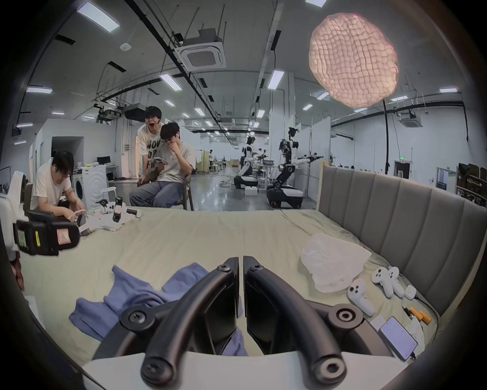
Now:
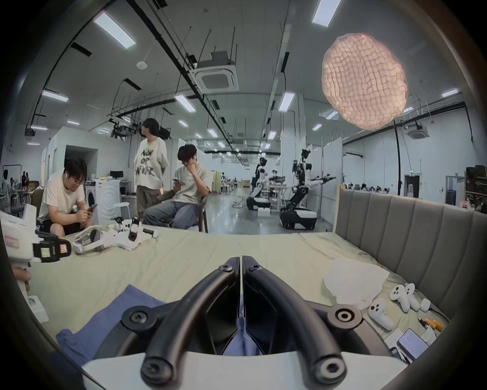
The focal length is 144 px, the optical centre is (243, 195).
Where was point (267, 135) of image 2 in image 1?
[256, 113]
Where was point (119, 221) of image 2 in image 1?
[104, 204]
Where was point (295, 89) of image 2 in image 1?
[286, 68]
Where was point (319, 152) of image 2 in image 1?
[308, 132]
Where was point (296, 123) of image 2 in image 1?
[285, 102]
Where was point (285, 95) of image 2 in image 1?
[274, 73]
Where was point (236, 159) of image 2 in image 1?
[225, 138]
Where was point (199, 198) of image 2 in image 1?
[183, 177]
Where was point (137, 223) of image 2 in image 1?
[120, 204]
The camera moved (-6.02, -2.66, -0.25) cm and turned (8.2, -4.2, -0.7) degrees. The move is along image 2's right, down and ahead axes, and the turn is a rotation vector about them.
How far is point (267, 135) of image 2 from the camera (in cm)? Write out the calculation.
In image 1: (256, 113)
Lens distortion: too large to triangulate
Estimated depth ≈ 714.3 cm
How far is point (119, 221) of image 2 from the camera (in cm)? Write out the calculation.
In image 1: (104, 204)
Lens distortion: too large to triangulate
Estimated depth ≈ 75.0 cm
